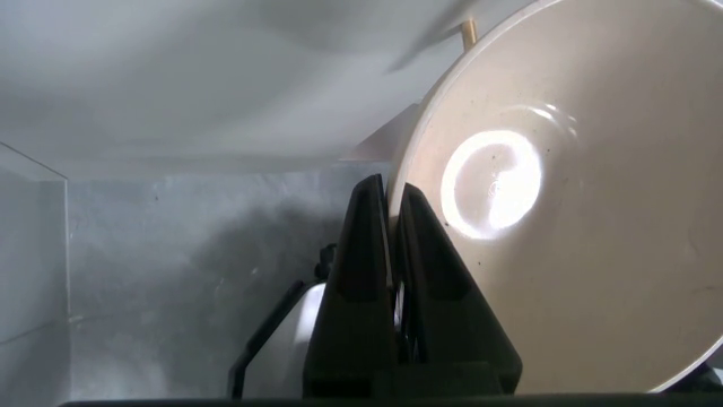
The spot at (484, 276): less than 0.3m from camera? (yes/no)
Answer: yes
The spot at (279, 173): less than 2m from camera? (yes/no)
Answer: yes
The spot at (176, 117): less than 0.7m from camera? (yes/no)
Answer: yes
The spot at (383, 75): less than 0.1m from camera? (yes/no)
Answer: no
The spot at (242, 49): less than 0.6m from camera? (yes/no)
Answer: yes
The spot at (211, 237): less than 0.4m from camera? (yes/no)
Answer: no
